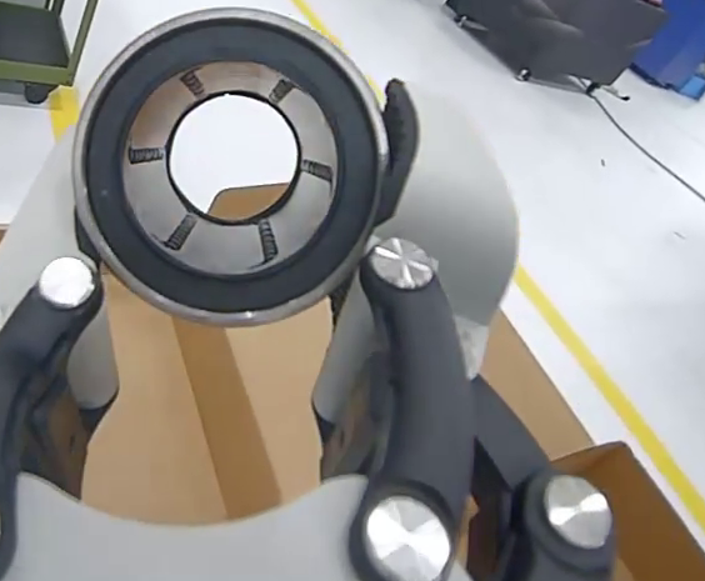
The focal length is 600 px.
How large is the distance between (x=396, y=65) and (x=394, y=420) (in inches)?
107.09

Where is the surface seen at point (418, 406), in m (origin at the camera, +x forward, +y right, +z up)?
(0.079, 0.007, -0.013)

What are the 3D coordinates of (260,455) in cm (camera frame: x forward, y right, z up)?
(51.0, -7.5, -12.8)

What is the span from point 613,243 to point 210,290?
99.39 inches

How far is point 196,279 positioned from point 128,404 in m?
0.481

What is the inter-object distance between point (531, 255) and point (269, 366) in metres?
1.713

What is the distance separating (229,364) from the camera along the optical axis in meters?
0.547

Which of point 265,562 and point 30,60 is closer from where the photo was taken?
point 265,562

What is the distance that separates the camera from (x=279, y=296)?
0.333 feet

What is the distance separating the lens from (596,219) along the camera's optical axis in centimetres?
249.7

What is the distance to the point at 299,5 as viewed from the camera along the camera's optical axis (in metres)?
2.547

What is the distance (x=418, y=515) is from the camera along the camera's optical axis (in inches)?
2.72

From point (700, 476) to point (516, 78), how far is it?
1961mm

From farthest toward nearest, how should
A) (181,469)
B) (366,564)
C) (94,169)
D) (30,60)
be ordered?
(30,60)
(181,469)
(94,169)
(366,564)

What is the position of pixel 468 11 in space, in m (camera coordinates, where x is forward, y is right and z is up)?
(3.170, 0.649, 1.478)

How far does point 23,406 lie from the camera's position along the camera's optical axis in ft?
0.239

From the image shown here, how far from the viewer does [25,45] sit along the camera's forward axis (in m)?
1.367

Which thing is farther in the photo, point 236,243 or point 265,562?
point 236,243

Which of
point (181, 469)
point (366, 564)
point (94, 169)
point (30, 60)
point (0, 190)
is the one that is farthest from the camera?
point (30, 60)

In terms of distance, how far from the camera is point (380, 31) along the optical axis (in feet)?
9.092

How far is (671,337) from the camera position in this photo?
220.3 cm

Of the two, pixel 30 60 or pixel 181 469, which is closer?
pixel 181 469

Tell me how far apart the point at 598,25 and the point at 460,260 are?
10.921ft
